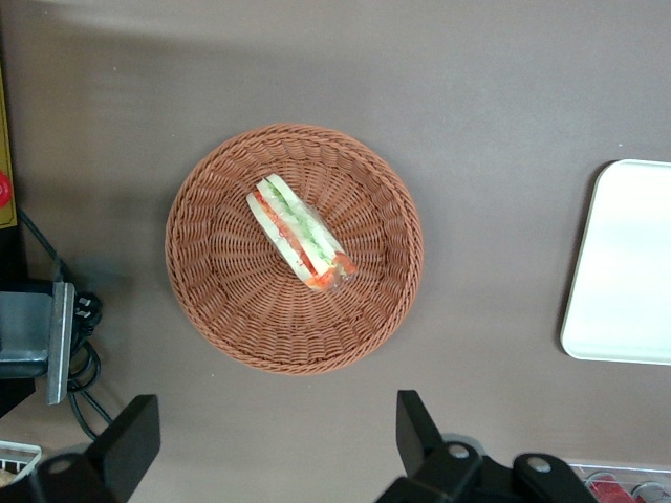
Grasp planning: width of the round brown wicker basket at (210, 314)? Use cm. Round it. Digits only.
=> 29
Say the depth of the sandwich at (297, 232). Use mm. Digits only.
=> 413
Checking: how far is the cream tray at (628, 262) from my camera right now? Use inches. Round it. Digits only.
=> 21
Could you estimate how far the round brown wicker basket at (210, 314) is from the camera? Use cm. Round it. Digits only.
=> 49
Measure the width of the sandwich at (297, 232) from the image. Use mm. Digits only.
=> 54
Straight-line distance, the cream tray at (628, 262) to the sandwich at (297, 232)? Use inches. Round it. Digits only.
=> 17
